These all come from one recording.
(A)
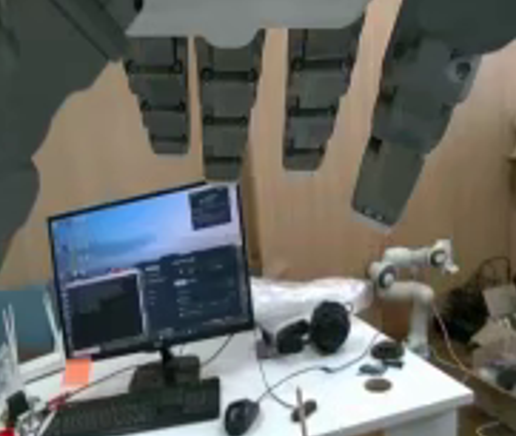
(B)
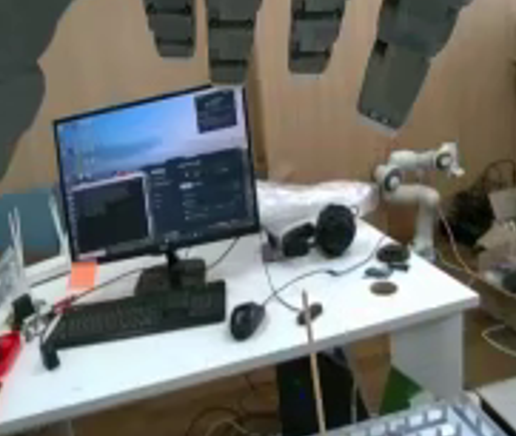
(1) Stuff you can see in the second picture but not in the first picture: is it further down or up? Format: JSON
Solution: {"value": "down"}
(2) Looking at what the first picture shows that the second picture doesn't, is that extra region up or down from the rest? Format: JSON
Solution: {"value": "up"}
